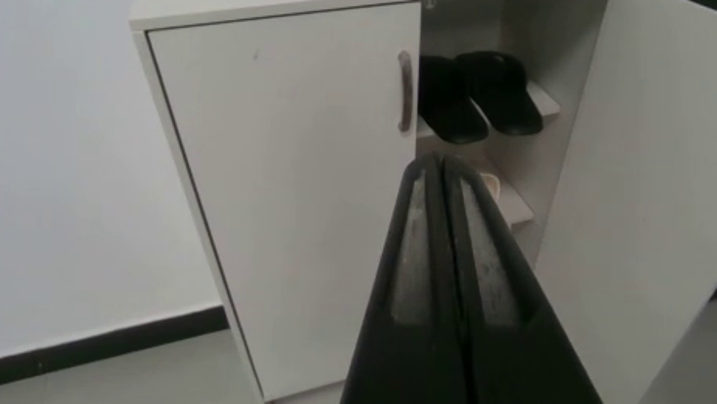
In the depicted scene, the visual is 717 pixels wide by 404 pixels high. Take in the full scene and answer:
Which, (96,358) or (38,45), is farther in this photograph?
(96,358)

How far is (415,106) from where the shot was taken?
0.47m

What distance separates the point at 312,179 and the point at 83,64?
0.33 m

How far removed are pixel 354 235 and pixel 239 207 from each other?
131 mm

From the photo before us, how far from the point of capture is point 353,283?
60.7cm

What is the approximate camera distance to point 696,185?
466mm

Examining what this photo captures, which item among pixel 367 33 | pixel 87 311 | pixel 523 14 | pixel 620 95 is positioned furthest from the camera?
pixel 87 311

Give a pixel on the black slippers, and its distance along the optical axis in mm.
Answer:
(486, 90), 616 mm

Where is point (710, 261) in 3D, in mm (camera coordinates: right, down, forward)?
(349, 60, 478)

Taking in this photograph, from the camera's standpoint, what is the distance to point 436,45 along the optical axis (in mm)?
702

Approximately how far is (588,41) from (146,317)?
79.4 centimetres

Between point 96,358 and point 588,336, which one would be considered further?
point 96,358

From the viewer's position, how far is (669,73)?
450mm

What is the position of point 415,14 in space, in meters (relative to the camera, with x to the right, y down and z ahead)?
(0.046, -0.153, 0.410)

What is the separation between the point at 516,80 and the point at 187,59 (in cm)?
40.6

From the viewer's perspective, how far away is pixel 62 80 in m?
0.61

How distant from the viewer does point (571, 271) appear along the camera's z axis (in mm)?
677

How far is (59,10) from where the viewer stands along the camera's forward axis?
56.8 centimetres
